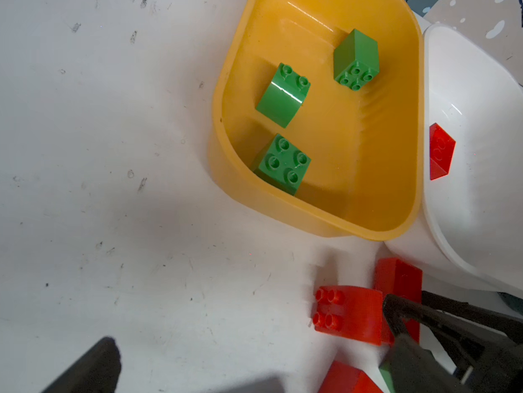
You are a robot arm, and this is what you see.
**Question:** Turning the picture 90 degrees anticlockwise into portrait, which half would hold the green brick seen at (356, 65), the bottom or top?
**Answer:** top

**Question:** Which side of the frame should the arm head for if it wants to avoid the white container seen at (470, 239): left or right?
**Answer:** left

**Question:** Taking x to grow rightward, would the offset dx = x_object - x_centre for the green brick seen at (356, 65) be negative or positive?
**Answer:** positive

